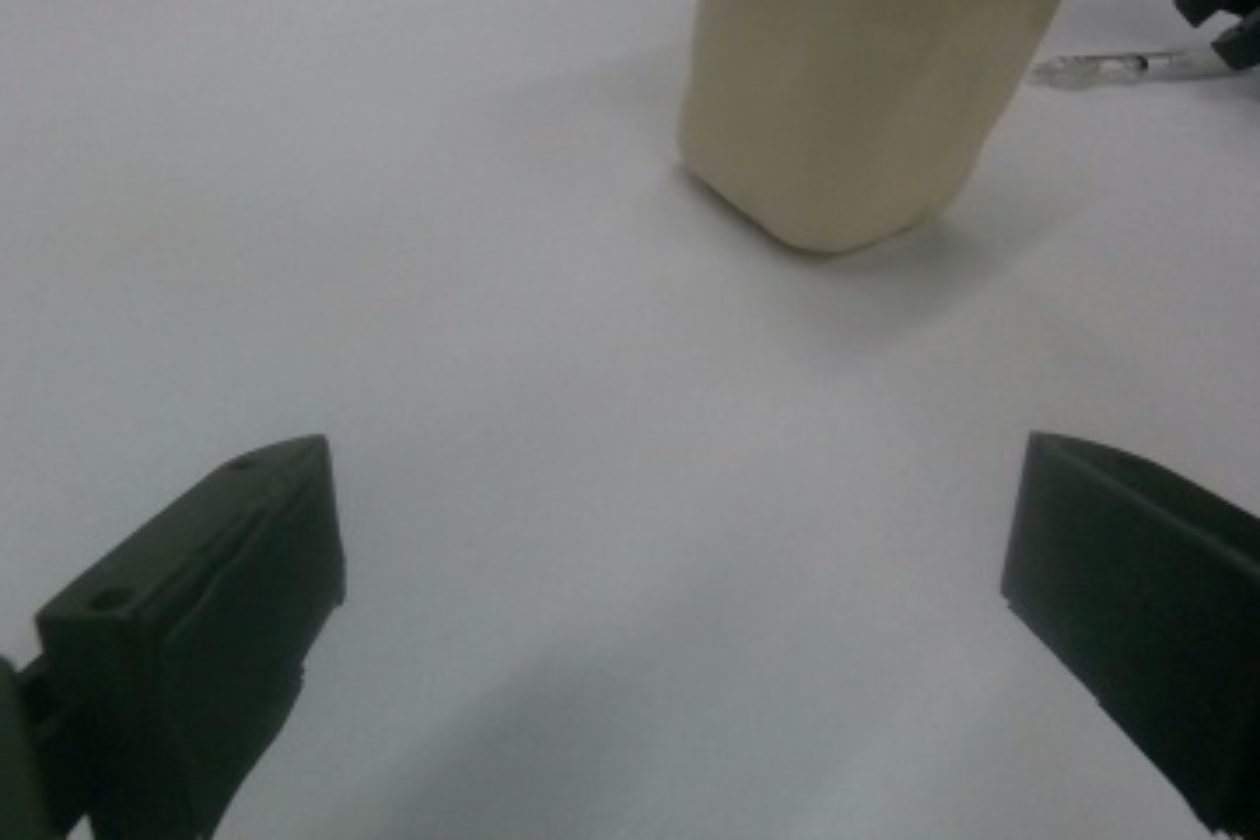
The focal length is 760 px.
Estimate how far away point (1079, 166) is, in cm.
31.3
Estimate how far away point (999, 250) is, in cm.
26.3
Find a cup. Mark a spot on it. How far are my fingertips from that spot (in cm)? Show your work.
Where the fingertips would meet: at (663, 470), depth ~ 11.4 cm
Cup: at (855, 113), depth ~ 20.2 cm
Ahead = object depth - fingertip depth = 20.2 - 11.4 = 8.8 cm
Right of the fingertips ~ 5.9 cm
Down from the fingertips ~ -8.9 cm
Total distance = sqrt(ahead**2 + right**2 + down**2) = sqrt(8.8**2 + 5.9**2 + (-8.9)**2) = 13.8 cm
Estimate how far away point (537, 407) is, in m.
0.19
